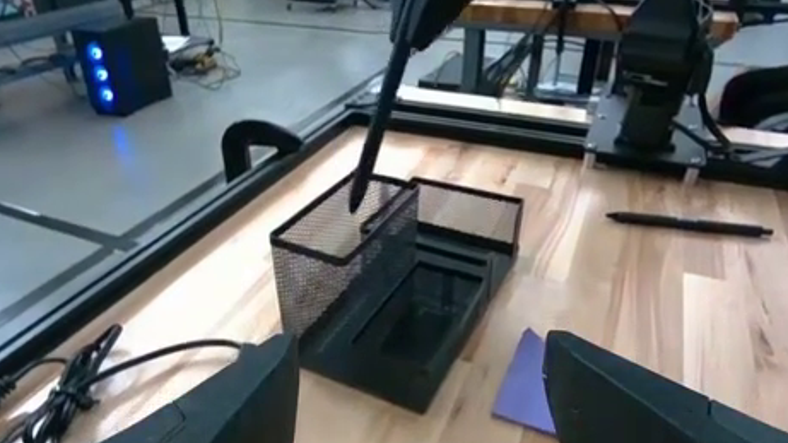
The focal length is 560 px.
[INFO] planar TCP move to the purple notepad at (520, 399): 3.1 in right, 5.8 in down
[INFO] the organizer at (390, 271) distance along gripper axis: 11.0 in
[INFO] sideways alignment to the organizer at (390, 271): 0.2 in left
[INFO] fingertips to the purple notepad at (520, 399) along approach axis: 8.2 in
